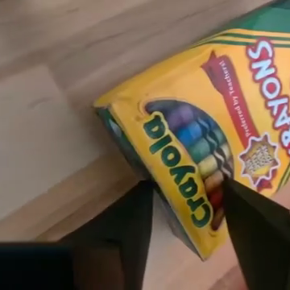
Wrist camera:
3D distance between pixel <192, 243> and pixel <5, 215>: 6.4 centimetres.
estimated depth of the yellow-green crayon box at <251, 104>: 9.4 centimetres.
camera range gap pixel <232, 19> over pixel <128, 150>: 2.1 centimetres.
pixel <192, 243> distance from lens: 9.2 centimetres.
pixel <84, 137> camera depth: 9.4 centimetres.
